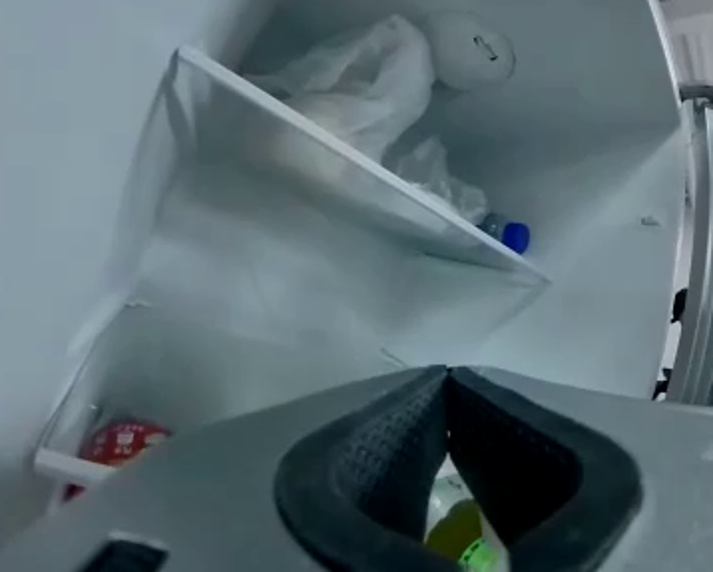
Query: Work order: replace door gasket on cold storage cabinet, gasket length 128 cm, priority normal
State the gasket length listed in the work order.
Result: 128 cm
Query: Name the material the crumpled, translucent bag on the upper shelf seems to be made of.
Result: Thin plastic
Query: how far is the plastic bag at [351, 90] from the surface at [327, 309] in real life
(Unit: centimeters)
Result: About 33.7 cm.
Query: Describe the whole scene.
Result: A gripper with black, textured fingers points into a white compartment with shelves, seen at a tilt. Crumpled translucent bags, a rounded white object and a blue-capped bottle are on the upper level, and a round red item sits at the lower left. Something with green and yellow colours shows through the gap between the gripper's fingers.
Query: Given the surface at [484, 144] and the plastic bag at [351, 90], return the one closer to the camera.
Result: Closer: the plastic bag at [351, 90]
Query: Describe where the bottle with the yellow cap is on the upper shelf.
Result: The bottle cap on the upper shelf is blue, not yellow, and it sits near the right end of the shelf's front edge.
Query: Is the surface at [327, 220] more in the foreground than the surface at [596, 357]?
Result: No
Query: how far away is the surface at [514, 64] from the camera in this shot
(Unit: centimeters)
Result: Its depth is about 24.7 cm.
